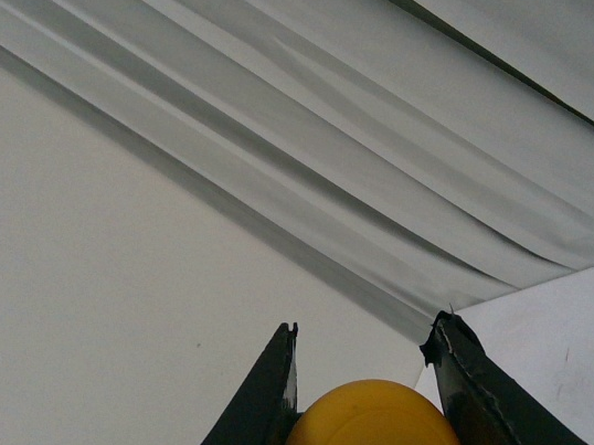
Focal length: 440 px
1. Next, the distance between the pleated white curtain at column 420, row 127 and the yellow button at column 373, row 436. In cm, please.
48.5
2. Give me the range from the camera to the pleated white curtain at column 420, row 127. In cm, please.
51.7
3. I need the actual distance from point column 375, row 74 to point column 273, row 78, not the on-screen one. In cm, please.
15.3
